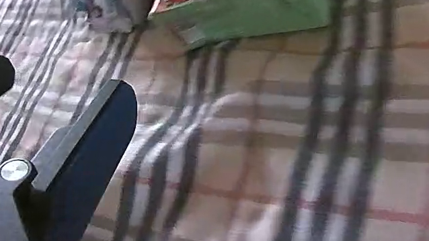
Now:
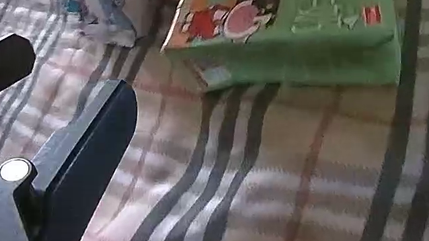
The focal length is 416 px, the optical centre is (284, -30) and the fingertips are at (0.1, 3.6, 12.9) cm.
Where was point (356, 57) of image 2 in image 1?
[291, 5]
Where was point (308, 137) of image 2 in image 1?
[259, 68]
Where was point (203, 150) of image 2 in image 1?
[186, 95]
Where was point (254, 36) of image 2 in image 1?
out of view
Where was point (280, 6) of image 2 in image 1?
out of view
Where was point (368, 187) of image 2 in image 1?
[305, 97]
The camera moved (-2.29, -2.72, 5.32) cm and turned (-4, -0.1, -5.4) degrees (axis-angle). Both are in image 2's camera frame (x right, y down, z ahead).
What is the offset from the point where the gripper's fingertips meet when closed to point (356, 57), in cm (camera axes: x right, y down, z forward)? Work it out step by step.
In image 1: (291, 5)
Lens distortion: small
With the camera's turn undone = (291, 5) rotated by (4, 0.1, 5.4) degrees = (290, -24)
Disparity in y = -24 - 57 = -81 px
Pixels from centre = -24 - (-30) = 6 px
Depth = (focal length × move down - pixels from centre × move ahead) / disparity = (416 × (-2.72) - 6 × 5.32) / (-81) = (-1131.52 - 31.92) / (-81) = -1163.44 / (-81) = 14.4 cm
Right of the camera = (x - centre x) × depth / focal length = (356 - 284) × 14.4 / 416 = 2.5 cm
Down from the camera = (y - centre y) × depth / focal length = (57 - (-30)) × 14.4 / 416 = 3.0 cm
From the fingertips = (right, down, depth) - fingertips = (2.5, 3.0, 14.4) - (0.1, 3.6, 12.9) = (2.4, -0.6, 1.5) cm
Is that point where the fingertips would close? maybe
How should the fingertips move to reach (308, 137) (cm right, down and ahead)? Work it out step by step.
In image 1: (259, 68)
Lens distortion: noticeable, but triangulation still works here
With the camera's turn undone = (259, 68) rotated by (4, 0.1, 5.4) degrees = (252, 35)
Disparity in y = 35 - 137 = -102 px
Pixels from centre = 35 - (-30) = 65 px
Depth = (focal length × move down - pixels from centre × move ahead) / disparity = (416 × (-2.72) - 65 × 5.32) / (-102) = (-1131.52 - 345.8) / (-102) = -1477.32 / (-102) = 14.5 cm
Right of the camera ≈ 0.9 cm
Down from the camera ≈ 6.2 cm
From the fingertips = (right, down, depth) - fingertips = (0.9, 6.2, 14.5) - (0.1, 3.6, 12.9) = (0.8, 2.6, 1.6) cm
Is that point where the fingertips would close? no
